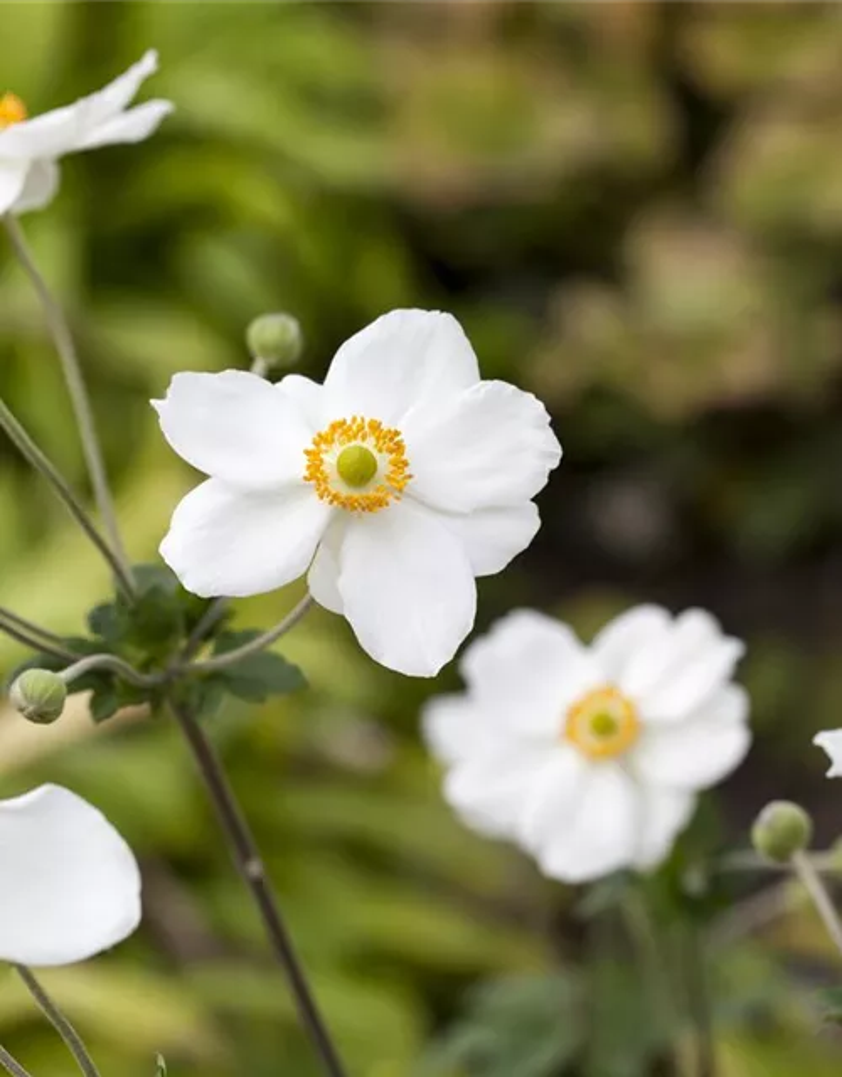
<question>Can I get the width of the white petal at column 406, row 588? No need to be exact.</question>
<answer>About 2 cm.</answer>
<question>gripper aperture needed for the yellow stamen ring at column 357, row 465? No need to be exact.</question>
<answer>About 2 cm.</answer>
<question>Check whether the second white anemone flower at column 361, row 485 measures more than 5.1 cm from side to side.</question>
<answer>Yes.</answer>
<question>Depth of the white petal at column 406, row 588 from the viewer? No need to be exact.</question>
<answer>About 39 cm.</answer>
